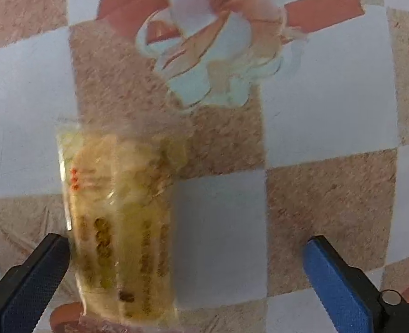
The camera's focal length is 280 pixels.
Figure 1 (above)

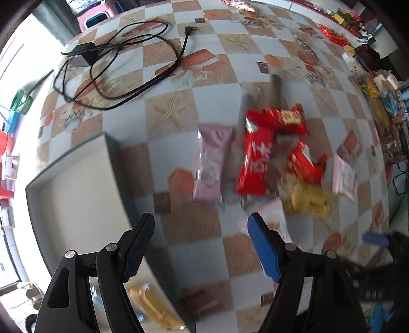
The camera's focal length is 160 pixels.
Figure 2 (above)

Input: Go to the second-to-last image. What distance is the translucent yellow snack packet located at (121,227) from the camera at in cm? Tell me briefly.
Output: Maybe 9.6 cm.
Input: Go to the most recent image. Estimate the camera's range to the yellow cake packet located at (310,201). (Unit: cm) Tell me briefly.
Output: About 15.8 cm from the camera.
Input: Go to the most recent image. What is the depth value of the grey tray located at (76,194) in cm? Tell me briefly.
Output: I'd estimate 16.7 cm.
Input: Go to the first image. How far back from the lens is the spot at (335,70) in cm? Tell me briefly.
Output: Looks like 9.9 cm.
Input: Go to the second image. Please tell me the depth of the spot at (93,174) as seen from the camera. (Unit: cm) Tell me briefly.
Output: Somewhere near 17.0 cm.
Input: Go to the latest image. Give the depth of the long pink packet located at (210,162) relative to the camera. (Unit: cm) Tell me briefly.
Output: Close to 17.6 cm.
